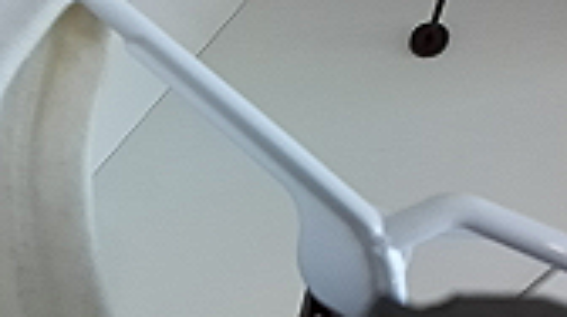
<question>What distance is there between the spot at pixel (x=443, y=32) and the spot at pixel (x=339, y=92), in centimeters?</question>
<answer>Around 12.6 cm.</answer>
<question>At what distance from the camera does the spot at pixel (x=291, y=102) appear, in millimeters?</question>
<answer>Around 369 mm.</answer>
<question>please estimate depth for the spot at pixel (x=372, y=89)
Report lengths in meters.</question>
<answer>Around 0.343 m.</answer>
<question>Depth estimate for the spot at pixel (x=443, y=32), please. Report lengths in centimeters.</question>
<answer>Around 32.6 cm.</answer>
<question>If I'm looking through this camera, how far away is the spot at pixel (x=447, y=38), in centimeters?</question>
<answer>Around 32.4 cm.</answer>
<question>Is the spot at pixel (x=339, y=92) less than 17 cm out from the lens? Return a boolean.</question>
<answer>False</answer>
